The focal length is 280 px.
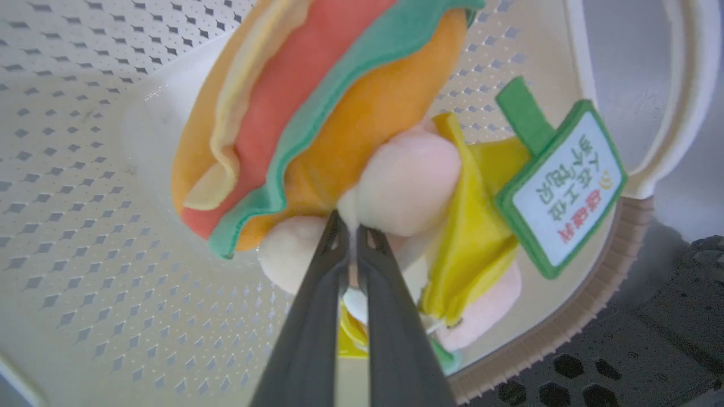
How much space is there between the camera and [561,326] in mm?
126

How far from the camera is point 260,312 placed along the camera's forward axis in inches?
8.82

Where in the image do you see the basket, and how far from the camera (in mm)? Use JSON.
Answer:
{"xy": [84, 226], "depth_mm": 174}

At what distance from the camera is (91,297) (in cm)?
16.3

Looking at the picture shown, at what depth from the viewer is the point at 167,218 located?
23.6 cm

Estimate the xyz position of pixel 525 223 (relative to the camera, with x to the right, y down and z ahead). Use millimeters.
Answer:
(50, 8, 83)

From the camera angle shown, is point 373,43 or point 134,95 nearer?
point 373,43

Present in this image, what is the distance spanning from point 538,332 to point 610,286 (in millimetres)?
38

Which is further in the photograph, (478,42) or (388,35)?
(478,42)

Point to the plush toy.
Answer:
(339, 112)

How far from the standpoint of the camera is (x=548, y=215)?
8.5cm

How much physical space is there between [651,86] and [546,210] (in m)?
0.329

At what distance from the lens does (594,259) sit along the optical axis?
0.126 m

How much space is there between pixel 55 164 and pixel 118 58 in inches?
3.07

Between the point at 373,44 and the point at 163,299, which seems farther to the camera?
the point at 163,299

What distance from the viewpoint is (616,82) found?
0.264m

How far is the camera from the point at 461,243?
85 mm

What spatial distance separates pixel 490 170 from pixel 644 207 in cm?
8.4

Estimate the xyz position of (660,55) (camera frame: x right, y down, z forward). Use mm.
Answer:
(304, -145, 261)
